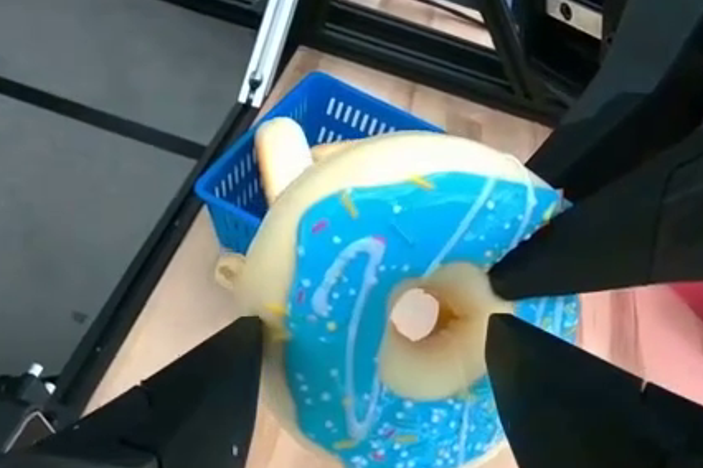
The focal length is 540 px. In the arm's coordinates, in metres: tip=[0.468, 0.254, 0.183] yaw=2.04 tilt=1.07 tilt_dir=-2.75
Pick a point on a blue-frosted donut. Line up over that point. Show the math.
Blue-frosted donut: pixel (380, 233)
Where the gripper would land: (386, 348)
Offset right in the picture: about -0.005 m
Offset up in the picture: about 0.013 m
Picture right, in the arm's axes = (cos(yaw), sin(yaw)) = (cos(2.04), sin(2.04)) = (-0.452, 0.892)
Picture up, in the arm's axes = (-sin(yaw), cos(yaw)) = (-0.892, -0.452)
Move = offset right * picture right + offset up * picture up = -0.005 * (-0.452, 0.892) + 0.013 * (-0.892, -0.452) = (-0.009, -0.010) m
Goal = tip + move = (0.468, 0.254) + (-0.009, -0.010) = (0.459, 0.244) m
Distance to move = sqrt((-0.009)^2 + (-0.010)^2) = 0.013 m
Already lined up (within 0.02 m)? 0.013 < 0.02, so yes
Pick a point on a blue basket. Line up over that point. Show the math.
Blue basket: pixel (335, 111)
Where the gripper would land: (386, 348)
Offset right in the picture: about 0.009 m (measured parallel to the ground, though from here the point appears left of the landing spot)
Offset up in the picture: about 0.283 m
Picture right, in the arm's axes = (cos(yaw), sin(yaw)) = (cos(2.04), sin(2.04)) = (-0.452, 0.892)
Picture up, in the arm's axes = (-sin(yaw), cos(yaw)) = (-0.892, -0.452)
Move = offset right * picture right + offset up * picture up = 0.009 * (-0.452, 0.892) + 0.283 * (-0.892, -0.452) = (-0.257, -0.120) m
Goal = tip + move = (0.468, 0.254) + (-0.257, -0.120) = (0.211, 0.134) m
Distance to move = sqrt((-0.257)^2 + (-0.120)^2) = 0.284 m
Already lined up (within 0.02 m)? 0.284 >= 0.02, so no
